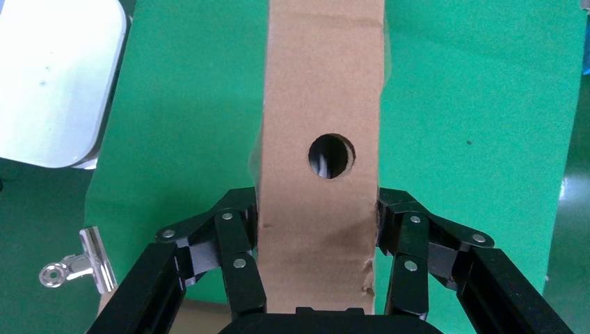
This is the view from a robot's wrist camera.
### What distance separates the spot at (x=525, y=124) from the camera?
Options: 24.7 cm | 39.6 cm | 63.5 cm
39.6 cm

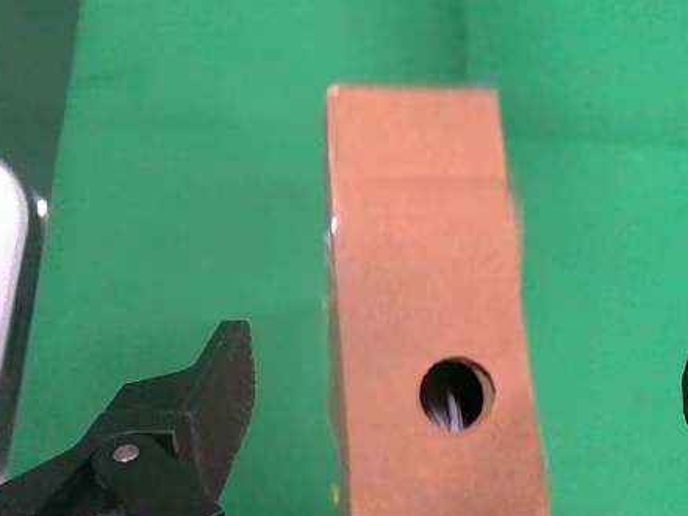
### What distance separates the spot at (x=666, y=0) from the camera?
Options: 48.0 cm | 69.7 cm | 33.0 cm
48.0 cm

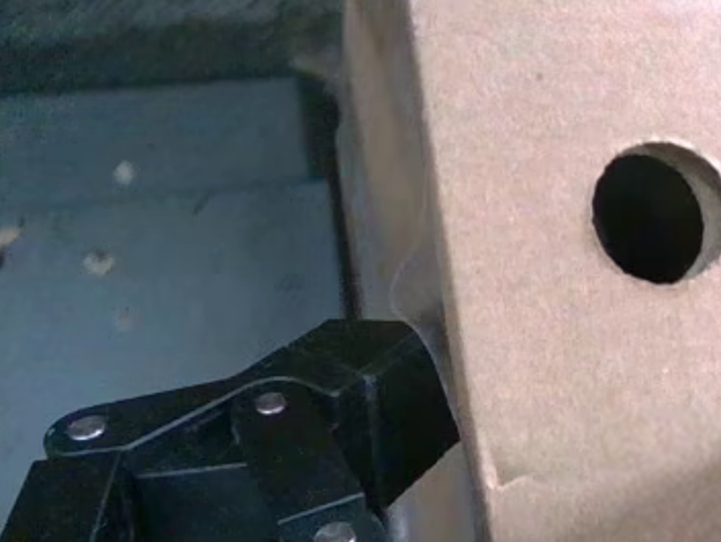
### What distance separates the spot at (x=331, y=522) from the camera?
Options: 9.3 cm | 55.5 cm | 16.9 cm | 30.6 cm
9.3 cm

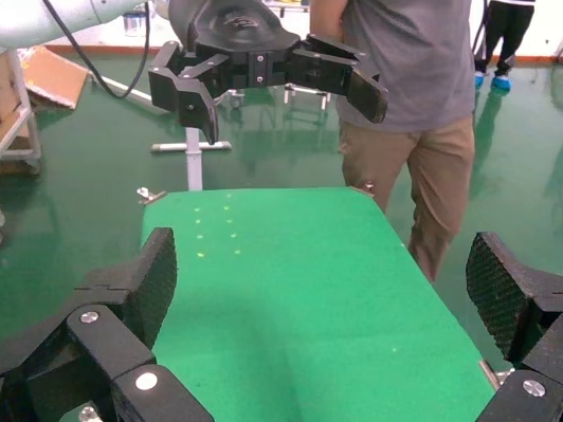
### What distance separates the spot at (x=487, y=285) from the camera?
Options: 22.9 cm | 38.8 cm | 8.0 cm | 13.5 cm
13.5 cm

